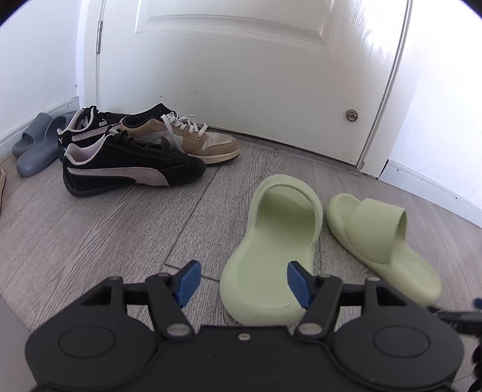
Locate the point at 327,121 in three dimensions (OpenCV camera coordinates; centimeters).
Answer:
(19.6, -20.9, 48.1)

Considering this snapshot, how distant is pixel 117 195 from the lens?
1.066 ft

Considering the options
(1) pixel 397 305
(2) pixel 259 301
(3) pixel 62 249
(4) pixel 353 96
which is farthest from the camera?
(4) pixel 353 96

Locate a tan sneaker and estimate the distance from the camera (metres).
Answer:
(193, 135), 0.387 metres

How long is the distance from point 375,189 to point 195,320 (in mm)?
496

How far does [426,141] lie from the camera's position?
0.441 meters

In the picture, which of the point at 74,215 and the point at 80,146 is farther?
the point at 80,146

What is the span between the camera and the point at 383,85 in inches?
15.34

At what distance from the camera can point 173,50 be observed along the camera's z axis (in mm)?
434

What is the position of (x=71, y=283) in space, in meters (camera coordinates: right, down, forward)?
(-0.205, 0.087, 0.197)

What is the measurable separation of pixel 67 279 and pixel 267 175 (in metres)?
0.385

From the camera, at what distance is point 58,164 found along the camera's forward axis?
36.0 centimetres

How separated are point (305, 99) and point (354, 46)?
0.596 feet

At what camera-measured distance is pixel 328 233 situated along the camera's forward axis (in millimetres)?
343

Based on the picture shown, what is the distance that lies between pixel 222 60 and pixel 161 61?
16.3 cm

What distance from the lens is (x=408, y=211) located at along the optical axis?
45.3 centimetres

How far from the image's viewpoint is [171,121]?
1.173ft

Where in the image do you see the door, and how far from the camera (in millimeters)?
(241, 75), 455 millimeters

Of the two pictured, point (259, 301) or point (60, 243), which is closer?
point (259, 301)
